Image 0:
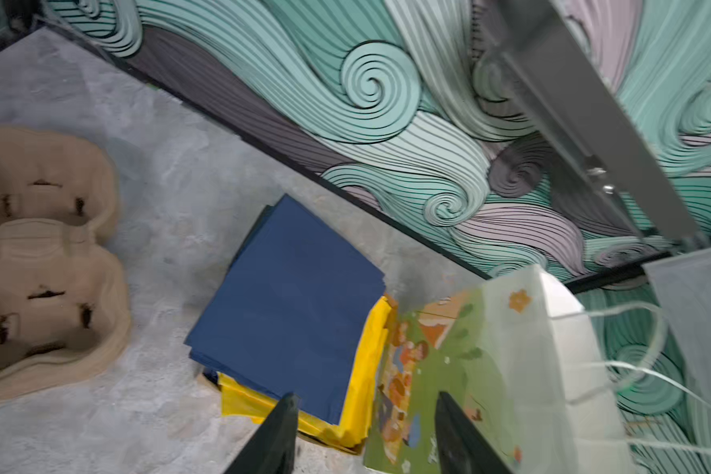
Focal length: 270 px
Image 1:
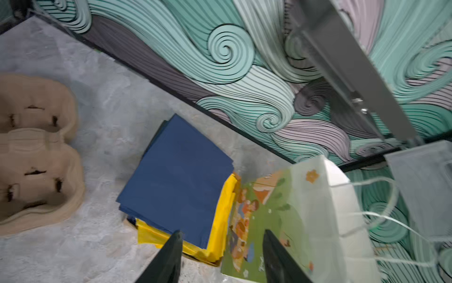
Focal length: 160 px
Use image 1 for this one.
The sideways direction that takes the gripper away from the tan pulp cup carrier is right.
